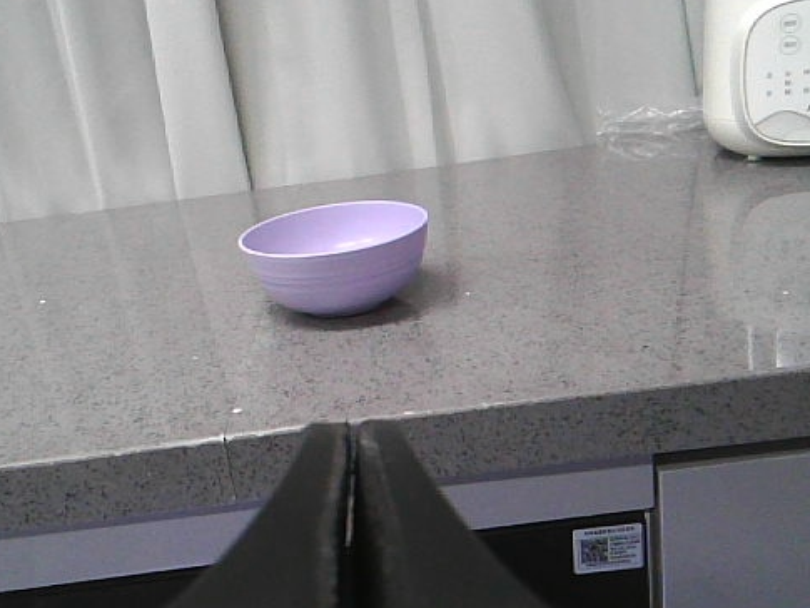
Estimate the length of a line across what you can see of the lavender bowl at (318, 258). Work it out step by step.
Real span ≈ 11.5 cm
Endpoints: (248, 258), (421, 258)
Span in pixels = 421 − 248 = 173 px
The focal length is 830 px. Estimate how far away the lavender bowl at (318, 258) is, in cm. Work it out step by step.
Distance from the camera = focal length × real span / span in pixels = 830 × 11.5 / 173 = 55.2 cm
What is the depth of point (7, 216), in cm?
105.0
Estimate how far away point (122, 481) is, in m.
0.44
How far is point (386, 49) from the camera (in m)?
1.01
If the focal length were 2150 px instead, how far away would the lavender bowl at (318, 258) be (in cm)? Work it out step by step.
Distance from the camera = focal length × real span / span in pixels = 2150 × 11.5 / 173 = 142.9 cm
